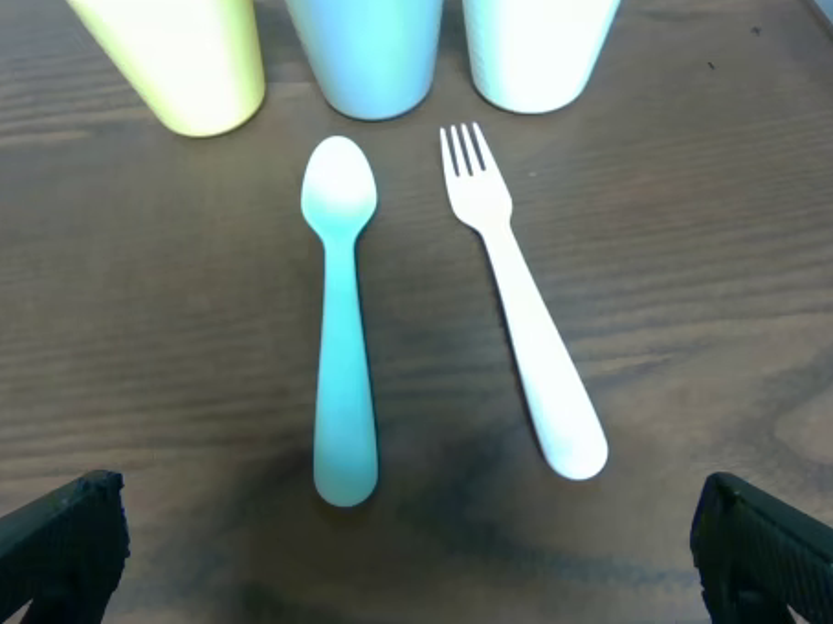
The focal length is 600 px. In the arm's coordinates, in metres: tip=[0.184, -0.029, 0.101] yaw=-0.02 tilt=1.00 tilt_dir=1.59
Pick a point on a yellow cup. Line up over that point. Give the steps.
Yellow cup: pixel (166, 11)
Going straight down, the gripper lands at: (420, 578)
Gap right in the picture ≈ -0.094 m
Gap up in the picture ≈ 0.190 m
Picture right, in the arm's axes = (cos(yaw), sin(yaw)) = (cos(-0.02), sin(-0.02)) = (1.000, -0.020)
Picture up, in the arm's axes = (-sin(yaw), cos(yaw)) = (0.020, 1.000)
Move = gap right × picture right + gap up × picture up = -0.094 × (1.000, -0.020) + 0.190 × (0.020, 1.000) = (-0.090, 0.192) m
New position = tip + move = (0.184, -0.029) + (-0.090, 0.192) = (0.094, 0.163) m
Distance to move = √((-0.090)² + 0.192²) = 0.212 m
Already lined up (within 0.02 m)? 0.212 ≥ 0.02, so no
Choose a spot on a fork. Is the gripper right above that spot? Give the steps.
Fork: pixel (569, 432)
Going straight down, the gripper lands at: (420, 578)
Gap right in the picture ≈ 0.052 m
Gap up in the picture ≈ 0.045 m
Picture right, in the arm's axes = (cos(yaw), sin(yaw)) = (cos(-0.02), sin(-0.02)) = (1.000, -0.020)
Picture up, in the arm's axes = (-sin(yaw), cos(yaw)) = (0.020, 1.000)
Move = gap right × picture right + gap up × picture up = 0.052 × (1.000, -0.020) + 0.045 × (0.020, 1.000) = (0.053, 0.044) m
New position = tip + move = (0.184, -0.029) + (0.053, 0.044) = (0.237, 0.015) m
Distance to move = √(0.053² + 0.044²) = 0.069 m
Lined up (within 0.02 m)? 0.069 ≥ 0.02, so no
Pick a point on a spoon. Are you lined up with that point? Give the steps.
Spoon: pixel (336, 180)
Going straight down, the gripper lands at: (420, 578)
Gap right in the picture ≈ -0.035 m
Gap up in the picture ≈ 0.160 m
Picture right, in the arm's axes = (cos(yaw), sin(yaw)) = (cos(-0.02), sin(-0.02)) = (1.000, -0.020)
Picture up, in the arm's axes = (-sin(yaw), cos(yaw)) = (0.020, 1.000)
Move = gap right × picture right + gap up × picture up = -0.035 × (1.000, -0.020) + 0.160 × (0.020, 1.000) = (-0.032, 0.161) m
New position = tip + move = (0.184, -0.029) + (-0.032, 0.161) = (0.152, 0.132) m
Distance to move = √((-0.032)² + 0.161²) = 0.164 m
Lined up (within 0.02 m)? 0.164 ≥ 0.02, so no
